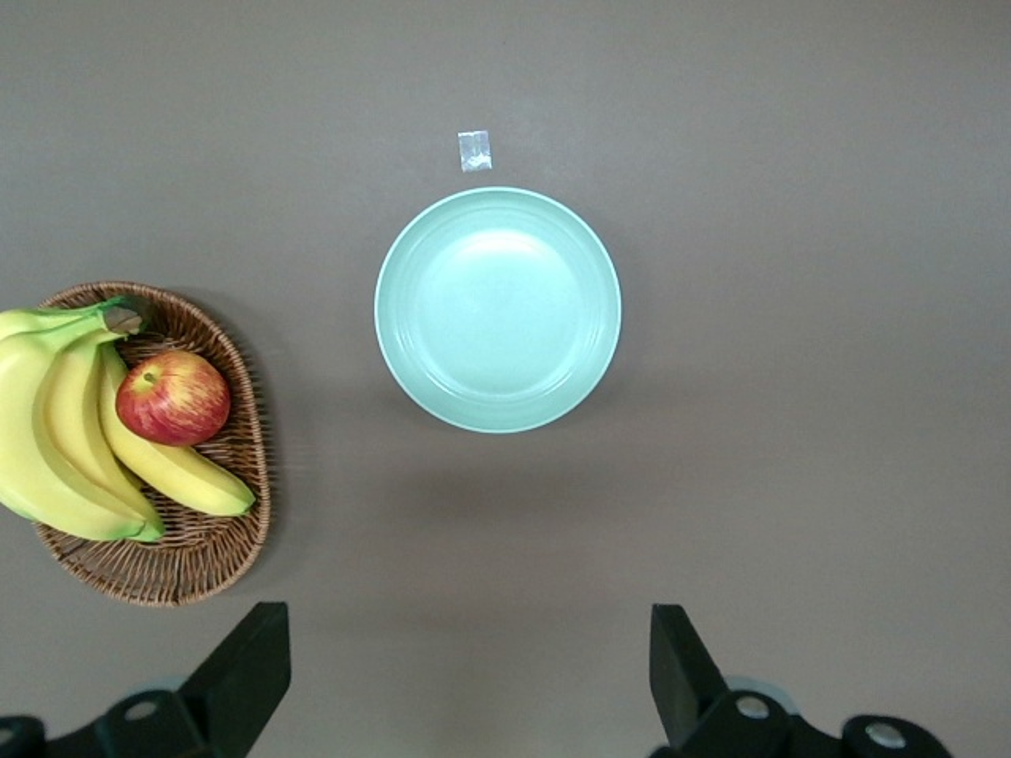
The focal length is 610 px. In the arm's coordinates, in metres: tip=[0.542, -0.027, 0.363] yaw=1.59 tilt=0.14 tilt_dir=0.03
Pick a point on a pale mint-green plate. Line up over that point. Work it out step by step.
Pale mint-green plate: at (499, 292)
Where the gripper would land: (497, 364)
Gap right in the picture ≈ 0.003 m
Gap up in the picture ≈ 0.059 m
Picture right, in the arm's axes = (cos(yaw), sin(yaw)) = (cos(1.59), sin(1.59)) = (-0.019, 1.000)
Picture up, in the arm's axes = (-sin(yaw), cos(yaw)) = (-1.000, -0.019)
Move = gap right × picture right + gap up × picture up = 0.003 × (-0.019, 1.000) + 0.059 × (-1.000, -0.019) = (-0.059, 0.002) m
New position = tip + move = (0.542, -0.027) + (-0.059, 0.002) = (0.483, -0.025) m
Distance to move = √((-0.059)² + 0.002²) = 0.059 m
Lined up to begin with (within 0.02 m)? 0.059 ≥ 0.02, so no
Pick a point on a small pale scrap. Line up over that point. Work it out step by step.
Small pale scrap: at (476, 149)
Where the gripper would land: (497, 364)
Gap right in the picture ≈ -0.013 m
Gap up in the picture ≈ 0.173 m
Picture right, in the arm's axes = (cos(yaw), sin(yaw)) = (cos(1.59), sin(1.59)) = (-0.019, 1.000)
Picture up, in the arm's axes = (-sin(yaw), cos(yaw)) = (-1.000, -0.019)
Move = gap right × picture right + gap up × picture up = -0.013 × (-0.019, 1.000) + 0.173 × (-1.000, -0.019) = (-0.173, -0.016) m
New position = tip + move = (0.542, -0.027) + (-0.173, -0.016) = (0.369, -0.043) m
Distance to move = √((-0.173)² + (-0.016)²) = 0.174 m
Lined up to begin with (within 0.02 m)? 0.174 ≥ 0.02, so no
